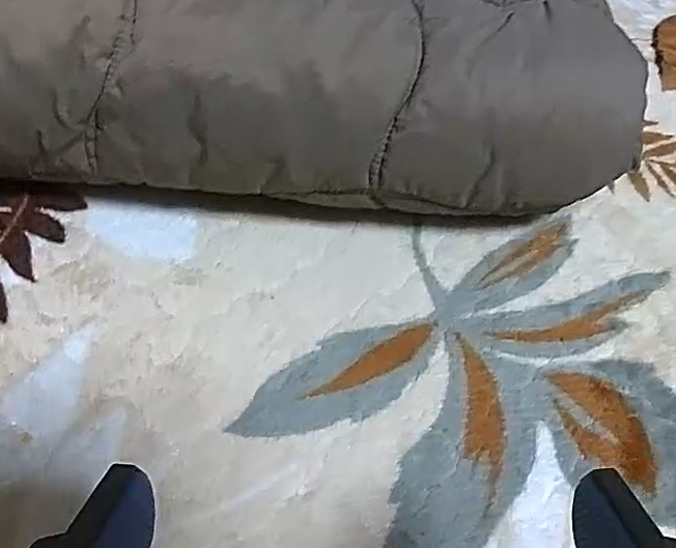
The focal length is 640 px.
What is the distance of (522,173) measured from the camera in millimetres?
223

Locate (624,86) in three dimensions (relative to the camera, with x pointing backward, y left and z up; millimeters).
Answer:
(-222, -110, 74)

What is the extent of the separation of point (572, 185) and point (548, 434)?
96mm

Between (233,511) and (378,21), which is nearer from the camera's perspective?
(233,511)

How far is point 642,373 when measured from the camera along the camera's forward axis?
214 millimetres

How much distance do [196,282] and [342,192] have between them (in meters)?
0.060

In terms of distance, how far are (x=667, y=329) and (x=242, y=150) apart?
6.87 inches

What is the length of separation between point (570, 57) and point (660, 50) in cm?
24.6

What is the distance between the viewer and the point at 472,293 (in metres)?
0.233

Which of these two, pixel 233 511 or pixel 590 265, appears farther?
pixel 590 265

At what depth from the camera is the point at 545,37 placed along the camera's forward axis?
219mm

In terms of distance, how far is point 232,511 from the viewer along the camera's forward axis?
169 mm

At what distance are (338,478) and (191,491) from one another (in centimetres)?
4.3

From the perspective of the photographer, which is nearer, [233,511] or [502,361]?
[233,511]

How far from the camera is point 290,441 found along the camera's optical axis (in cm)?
18.5

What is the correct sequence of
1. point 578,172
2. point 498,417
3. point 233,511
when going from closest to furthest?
point 233,511 < point 498,417 < point 578,172

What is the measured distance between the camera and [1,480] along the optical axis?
0.158 metres

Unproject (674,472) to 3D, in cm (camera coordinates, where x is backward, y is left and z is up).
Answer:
(-18.8, -11.4, -6.7)

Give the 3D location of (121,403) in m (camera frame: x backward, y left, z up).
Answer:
(-0.183, 0.066, -0.039)

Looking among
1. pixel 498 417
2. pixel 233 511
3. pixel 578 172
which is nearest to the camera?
pixel 233 511

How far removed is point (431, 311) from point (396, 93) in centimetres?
7.8

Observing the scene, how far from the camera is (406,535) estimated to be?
17.3 centimetres

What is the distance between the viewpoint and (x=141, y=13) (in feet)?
0.610
